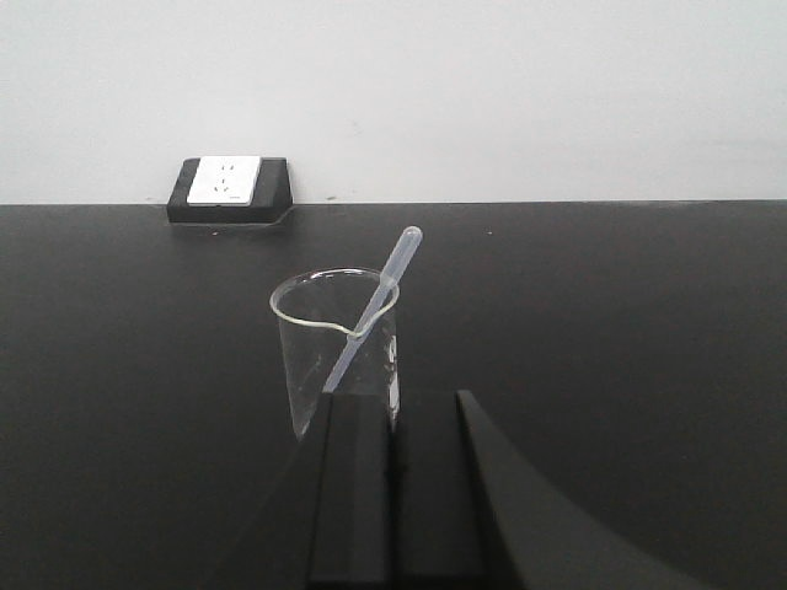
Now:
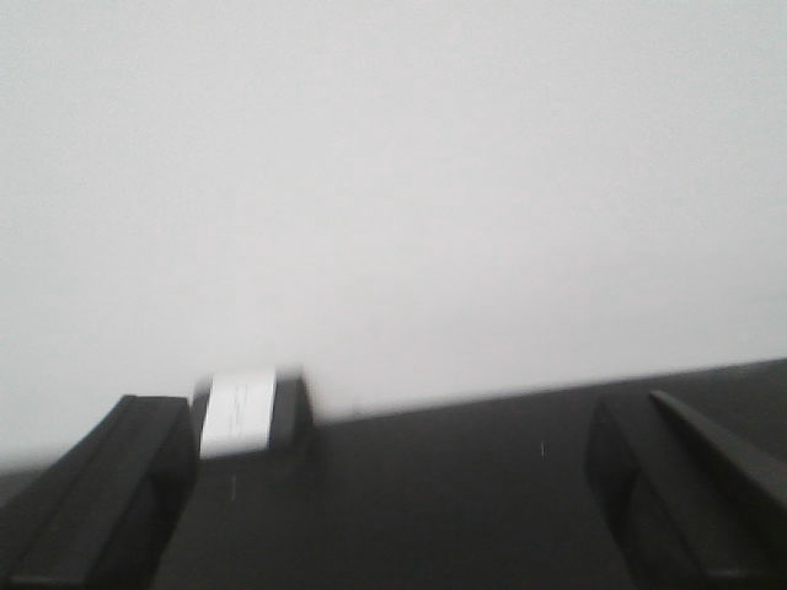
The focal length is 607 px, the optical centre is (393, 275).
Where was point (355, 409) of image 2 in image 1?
[331, 197]
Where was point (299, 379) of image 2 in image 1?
[283, 160]
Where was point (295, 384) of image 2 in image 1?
[279, 163]
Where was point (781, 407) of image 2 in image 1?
[702, 224]
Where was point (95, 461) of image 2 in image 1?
on the gripper
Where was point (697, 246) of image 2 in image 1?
[665, 82]
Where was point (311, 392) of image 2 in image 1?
[293, 174]
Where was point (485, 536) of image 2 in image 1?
[430, 271]
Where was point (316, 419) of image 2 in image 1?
[294, 201]
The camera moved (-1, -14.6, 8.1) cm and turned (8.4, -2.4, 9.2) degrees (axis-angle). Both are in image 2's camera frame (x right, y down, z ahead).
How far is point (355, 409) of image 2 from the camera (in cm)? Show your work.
In image 1: (331, 197)
Lens distortion: small
Corrected for the turn = (331, 197) rotated by (-8.4, 2.4, -9.2) degrees = (352, 295)
Disparity in y = 295 − 409 = -114 px
Pixels from centre = 295 − 275 = 20 px
Depth = (focal length × move down − pixels from centre × move ahead) / disparity = (607 × (-14.6) − 20 × 8.1) / (-114) = (-8862.2 − 162) / (-114) = -9024.2 / (-114) = 79.2 cm
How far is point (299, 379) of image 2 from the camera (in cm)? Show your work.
In image 1: (283, 160)
Lens distortion: small
Corrected for the turn = (283, 160) rotated by (-8.4, 2.4, -9.2) degrees = (301, 267)
Disparity in y = 267 − 379 = -112 px
Pixels from centre = 267 − 275 = -8 px
Depth = (focal length × move down − pixels from centre × move ahead) / disparity = (607 × (-14.6) − (-8) × 8.1) / (-112) = (-8862.2 − (-64.8)) / (-112) = -8797.4 / (-112) = 78.5 cm
